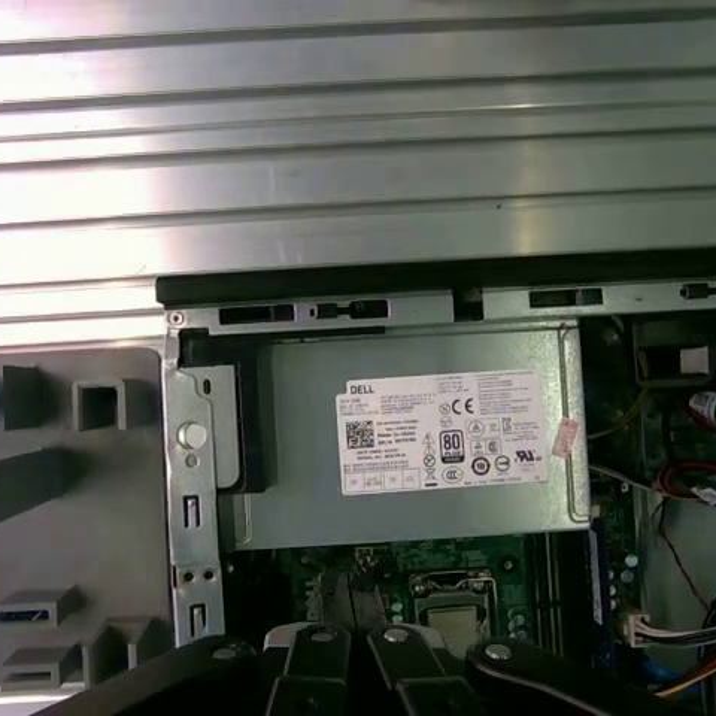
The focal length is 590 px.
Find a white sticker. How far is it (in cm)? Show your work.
Pixel: (454, 428)
Edge pixels: (339, 438), (543, 424)
Span in pixels = √((543 − 339)² + (438 − 424)²) = 204 px
Actual span ≈ 7.6 cm
Distance = focal length × actual span / span in pixels = 590 × 7.6 / 204 = 22.0 cm
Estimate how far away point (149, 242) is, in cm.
38.0
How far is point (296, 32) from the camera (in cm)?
38.3
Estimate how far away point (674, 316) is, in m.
0.220
